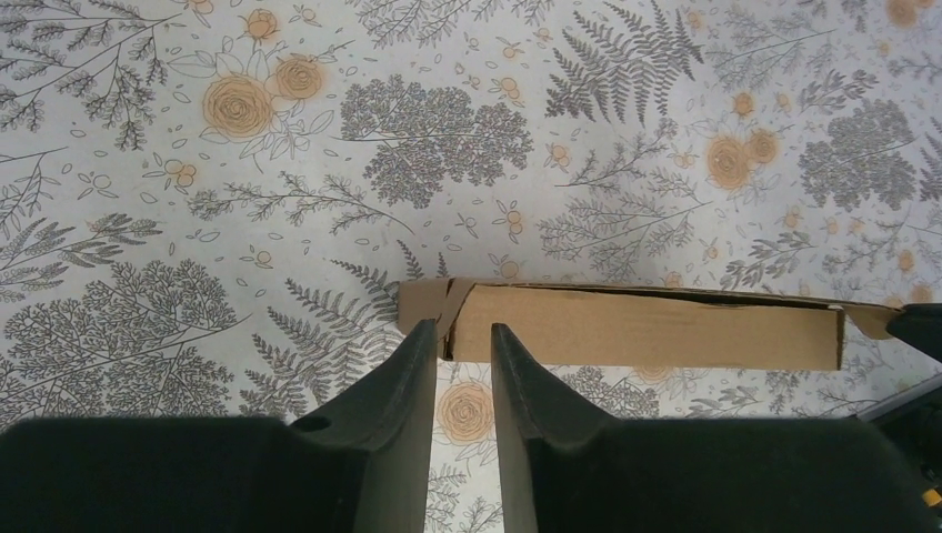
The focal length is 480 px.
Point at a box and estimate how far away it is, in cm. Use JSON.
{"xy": [583, 324], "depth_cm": 19.2}
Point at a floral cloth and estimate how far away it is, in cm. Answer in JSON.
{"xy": [272, 156], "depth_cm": 29.1}
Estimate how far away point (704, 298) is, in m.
0.21
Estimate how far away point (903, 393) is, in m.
0.42
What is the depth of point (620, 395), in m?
0.34
